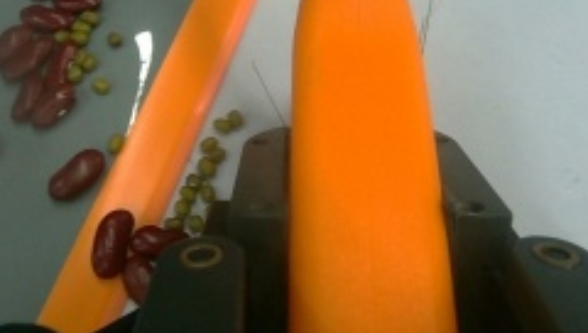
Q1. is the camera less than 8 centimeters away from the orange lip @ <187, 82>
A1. No.

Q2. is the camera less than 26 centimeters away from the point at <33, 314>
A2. Yes.

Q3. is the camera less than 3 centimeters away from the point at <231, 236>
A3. No.

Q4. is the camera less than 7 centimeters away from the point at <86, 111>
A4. No.

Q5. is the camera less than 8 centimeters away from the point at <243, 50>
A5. No.

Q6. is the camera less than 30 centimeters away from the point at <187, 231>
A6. Yes.

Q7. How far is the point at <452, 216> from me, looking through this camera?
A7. 7.7 centimeters.

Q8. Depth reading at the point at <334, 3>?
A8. 9.3 centimeters.

